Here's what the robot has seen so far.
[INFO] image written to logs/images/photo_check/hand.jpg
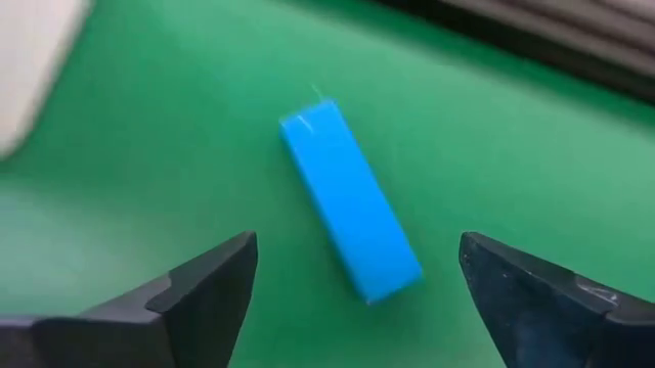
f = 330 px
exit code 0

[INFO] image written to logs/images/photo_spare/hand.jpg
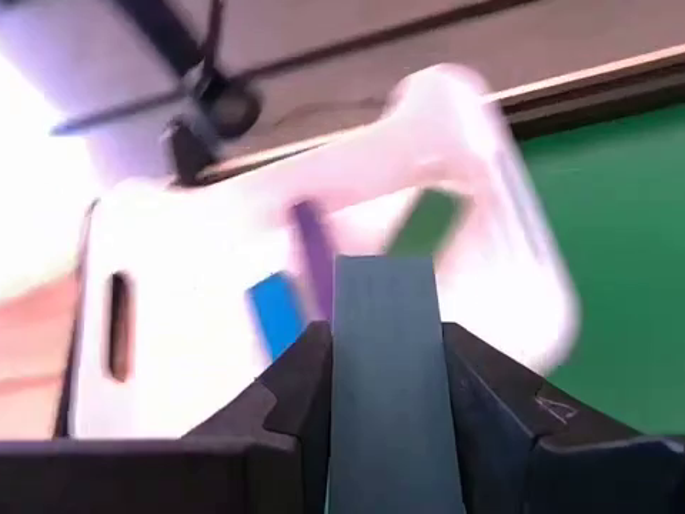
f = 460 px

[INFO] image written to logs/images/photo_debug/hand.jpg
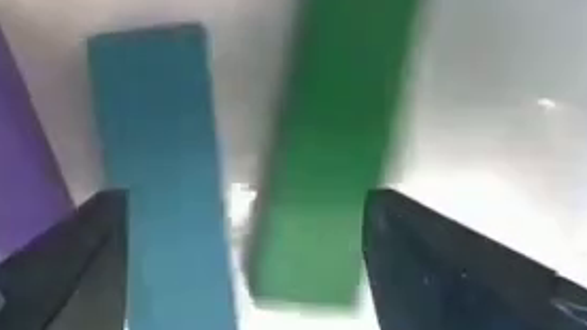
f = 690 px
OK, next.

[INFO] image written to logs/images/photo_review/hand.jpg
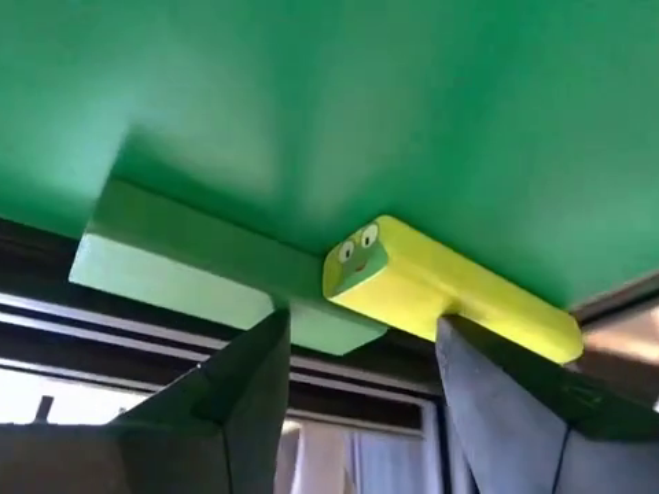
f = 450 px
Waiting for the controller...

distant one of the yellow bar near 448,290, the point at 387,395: The point at 387,395
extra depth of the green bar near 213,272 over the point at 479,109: 0.023 m
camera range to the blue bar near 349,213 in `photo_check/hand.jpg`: 0.115 m
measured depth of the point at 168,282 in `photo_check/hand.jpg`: 0.070 m
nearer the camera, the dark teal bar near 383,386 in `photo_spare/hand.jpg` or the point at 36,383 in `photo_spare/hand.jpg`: The dark teal bar near 383,386 in `photo_spare/hand.jpg`
